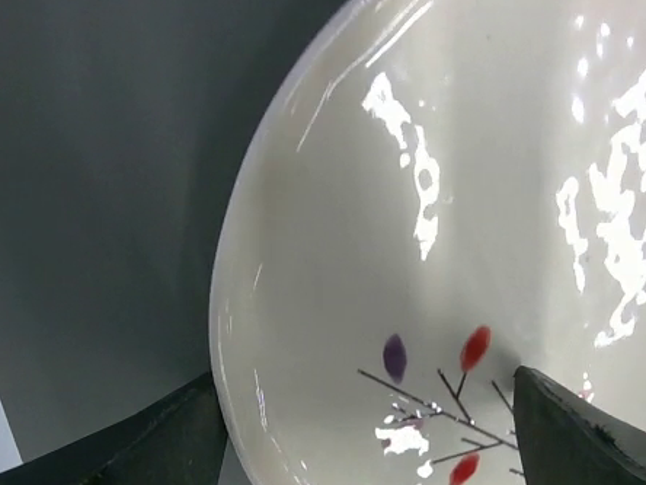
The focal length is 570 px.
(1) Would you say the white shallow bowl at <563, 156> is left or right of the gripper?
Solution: Right.
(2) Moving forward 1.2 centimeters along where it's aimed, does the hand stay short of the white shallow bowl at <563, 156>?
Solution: Yes.
